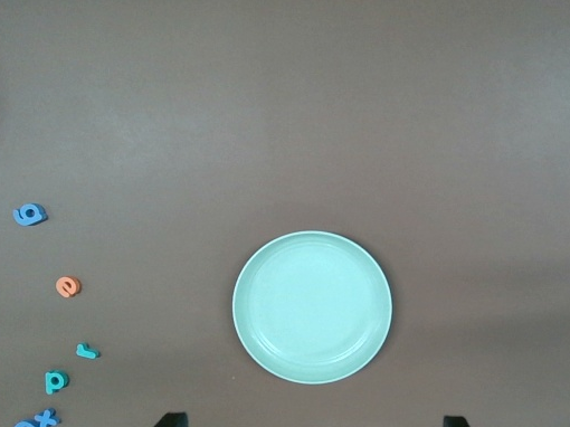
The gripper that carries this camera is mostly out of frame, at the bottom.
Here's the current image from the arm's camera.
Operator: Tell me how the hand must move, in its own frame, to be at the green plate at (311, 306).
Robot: Left 3.3 cm, down 3.7 cm, forward 39.5 cm.
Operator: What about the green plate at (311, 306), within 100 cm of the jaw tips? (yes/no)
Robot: Yes.
